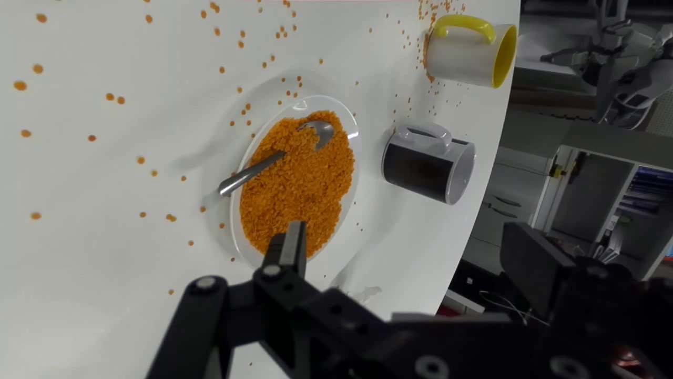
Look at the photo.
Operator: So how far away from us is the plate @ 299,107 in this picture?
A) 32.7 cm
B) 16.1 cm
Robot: A) 32.7 cm
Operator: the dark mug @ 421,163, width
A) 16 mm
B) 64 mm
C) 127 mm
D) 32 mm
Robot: C) 127 mm
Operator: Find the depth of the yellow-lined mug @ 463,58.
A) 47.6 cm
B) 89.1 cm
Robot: A) 47.6 cm
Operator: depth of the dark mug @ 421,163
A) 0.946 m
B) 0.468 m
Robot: B) 0.468 m
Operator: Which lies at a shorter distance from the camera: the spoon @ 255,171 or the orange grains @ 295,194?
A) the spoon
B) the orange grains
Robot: A) the spoon
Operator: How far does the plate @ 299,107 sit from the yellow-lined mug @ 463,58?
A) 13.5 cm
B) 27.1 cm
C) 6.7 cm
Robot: B) 27.1 cm
